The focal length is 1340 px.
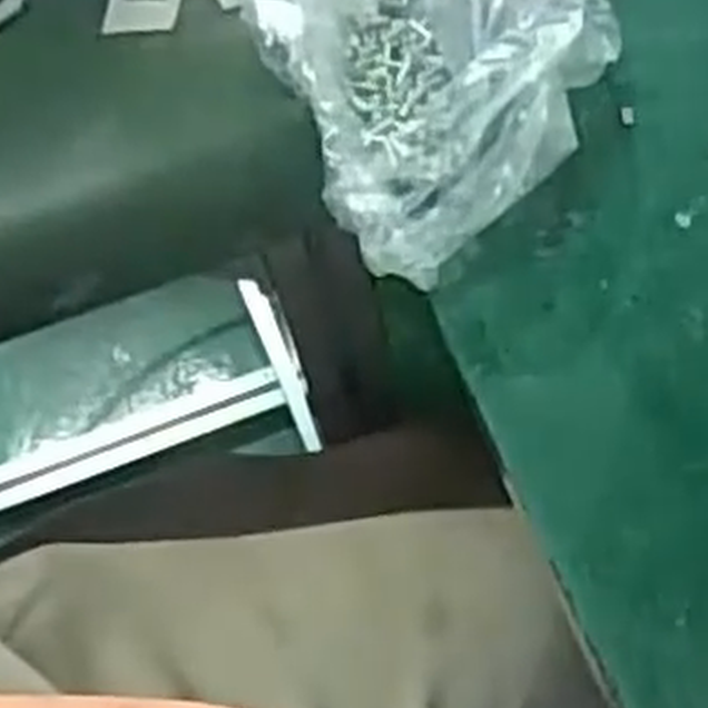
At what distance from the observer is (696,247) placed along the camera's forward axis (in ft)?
1.380

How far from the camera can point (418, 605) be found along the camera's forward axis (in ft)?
1.743

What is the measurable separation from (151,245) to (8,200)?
5.1 cm

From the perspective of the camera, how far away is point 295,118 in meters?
0.457

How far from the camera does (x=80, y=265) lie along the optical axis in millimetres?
453

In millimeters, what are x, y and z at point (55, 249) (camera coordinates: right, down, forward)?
(-96, -32, 455)

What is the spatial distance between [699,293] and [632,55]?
0.098m

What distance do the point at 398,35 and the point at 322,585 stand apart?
20.9 cm

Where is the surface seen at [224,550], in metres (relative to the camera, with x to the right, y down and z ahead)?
(-0.052, 0.079, 0.534)

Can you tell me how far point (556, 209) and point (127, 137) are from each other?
146mm

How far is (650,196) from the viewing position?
434 mm

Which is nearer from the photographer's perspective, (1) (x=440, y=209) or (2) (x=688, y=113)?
(1) (x=440, y=209)

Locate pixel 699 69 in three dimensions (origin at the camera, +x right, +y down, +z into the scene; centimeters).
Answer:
(11.7, -9.5, 46.1)

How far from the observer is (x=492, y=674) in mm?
527

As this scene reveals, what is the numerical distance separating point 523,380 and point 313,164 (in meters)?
0.108

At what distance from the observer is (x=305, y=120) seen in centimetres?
45.5

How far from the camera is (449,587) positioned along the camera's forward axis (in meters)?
0.535

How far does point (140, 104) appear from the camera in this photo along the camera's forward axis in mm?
474

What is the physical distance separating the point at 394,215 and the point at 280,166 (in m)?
0.053
